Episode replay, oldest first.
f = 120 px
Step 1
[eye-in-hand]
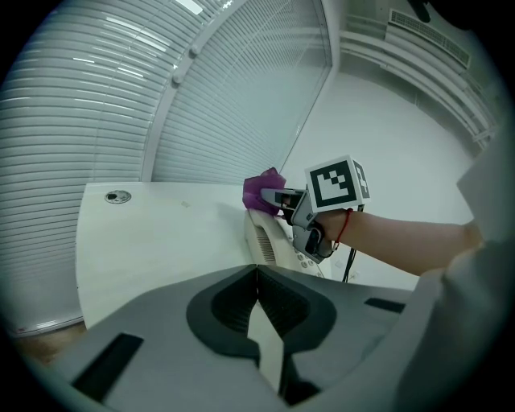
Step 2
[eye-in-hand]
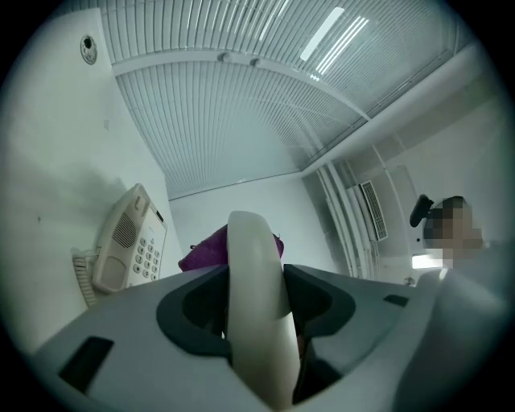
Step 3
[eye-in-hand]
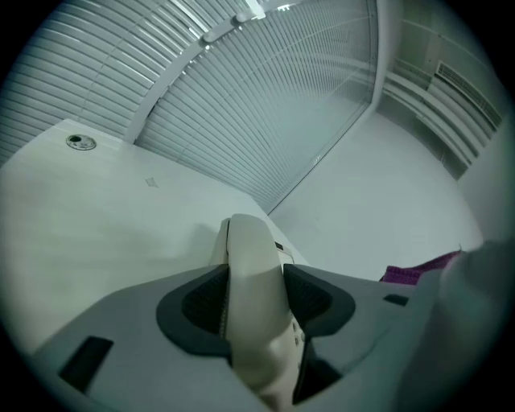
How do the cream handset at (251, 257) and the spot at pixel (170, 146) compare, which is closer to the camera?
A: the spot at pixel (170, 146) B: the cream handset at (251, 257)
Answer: B: the cream handset at (251, 257)
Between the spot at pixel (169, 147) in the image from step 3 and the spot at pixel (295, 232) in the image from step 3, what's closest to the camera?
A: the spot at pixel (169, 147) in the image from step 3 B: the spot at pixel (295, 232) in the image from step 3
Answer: A: the spot at pixel (169, 147) in the image from step 3
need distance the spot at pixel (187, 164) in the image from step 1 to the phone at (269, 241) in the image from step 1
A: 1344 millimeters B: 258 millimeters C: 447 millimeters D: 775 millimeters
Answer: C: 447 millimeters
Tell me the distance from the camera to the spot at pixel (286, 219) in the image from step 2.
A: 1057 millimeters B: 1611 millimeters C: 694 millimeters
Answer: B: 1611 millimeters
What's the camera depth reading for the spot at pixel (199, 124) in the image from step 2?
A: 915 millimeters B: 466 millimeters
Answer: B: 466 millimeters
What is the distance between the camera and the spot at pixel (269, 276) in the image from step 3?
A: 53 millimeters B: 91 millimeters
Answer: B: 91 millimeters
